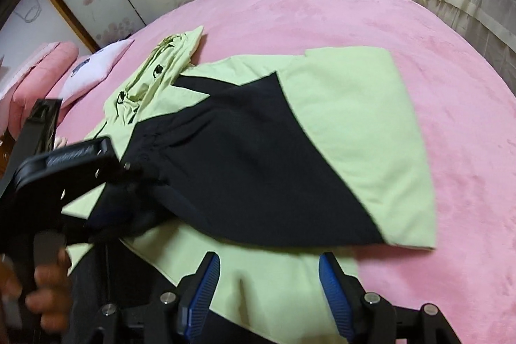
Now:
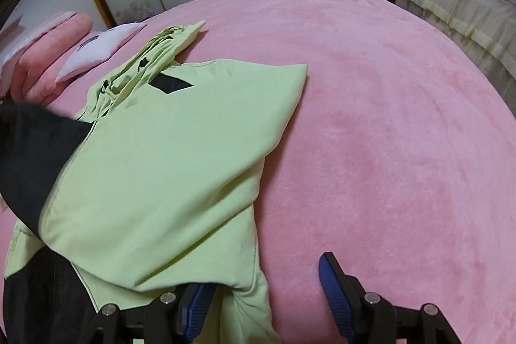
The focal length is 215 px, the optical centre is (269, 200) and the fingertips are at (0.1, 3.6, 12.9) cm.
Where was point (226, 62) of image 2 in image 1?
[242, 57]
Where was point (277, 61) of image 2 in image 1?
[288, 51]
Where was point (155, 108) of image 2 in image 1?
[188, 103]
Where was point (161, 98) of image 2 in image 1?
[190, 94]
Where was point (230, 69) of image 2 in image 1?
[248, 62]
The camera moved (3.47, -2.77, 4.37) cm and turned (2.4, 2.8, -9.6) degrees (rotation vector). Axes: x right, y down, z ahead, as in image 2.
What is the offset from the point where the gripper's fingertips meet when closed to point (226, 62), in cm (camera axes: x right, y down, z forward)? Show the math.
Match in image 1: (242, 57)
Lens distortion: too large to triangulate
Estimated depth: about 22.7 cm
Right of the camera: about -5.3 cm
Down from the camera: about -17.5 cm
Offset = (right, down, depth) - fingertips = (-5.3, -17.5, 22.7) - (0.1, 3.6, 12.9) = (-5.4, -21.1, 9.8) cm
Between the fingers? no
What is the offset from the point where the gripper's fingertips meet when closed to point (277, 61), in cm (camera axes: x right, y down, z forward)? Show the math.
Match in image 1: (288, 51)
Lens distortion: too large to triangulate
Estimated depth: about 22.1 cm
Right of the camera: about 1.0 cm
Down from the camera: about -16.8 cm
Offset = (right, down, depth) - fingertips = (1.0, -16.8, 22.1) - (0.1, 3.6, 12.9) = (0.9, -20.4, 9.2) cm
Between the fingers? no
